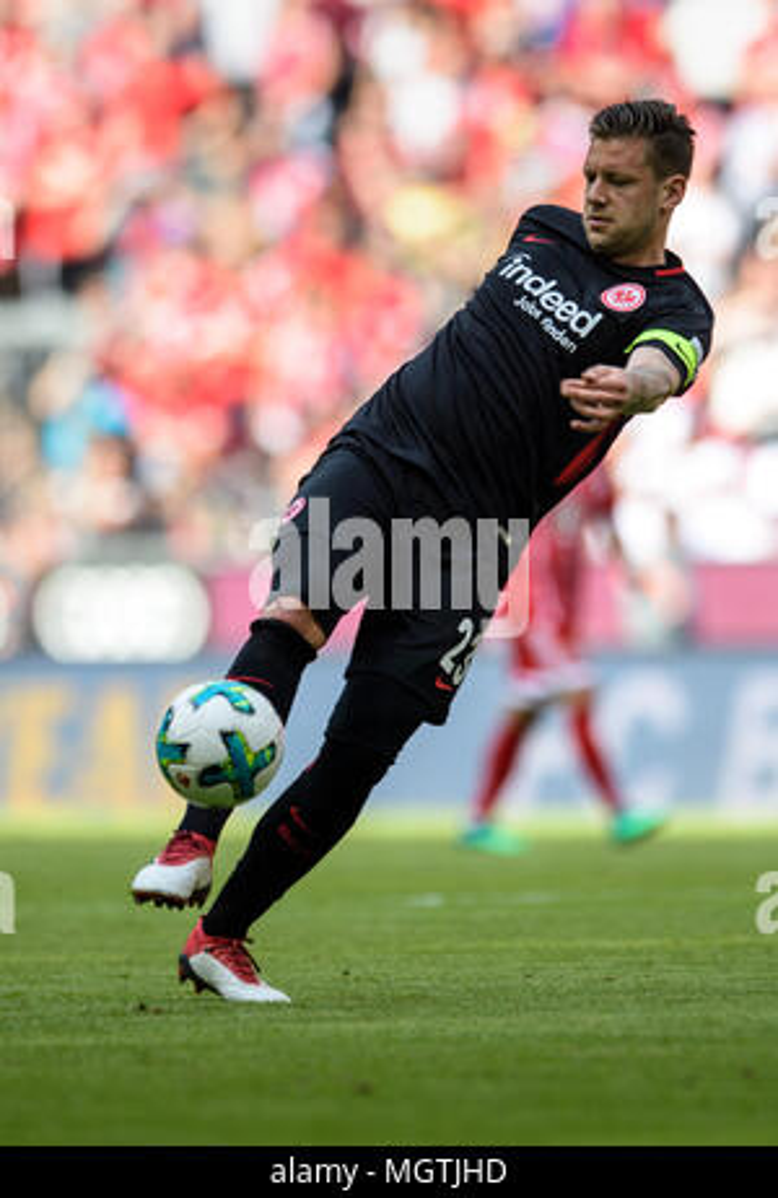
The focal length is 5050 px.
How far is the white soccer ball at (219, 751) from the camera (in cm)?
1132.8
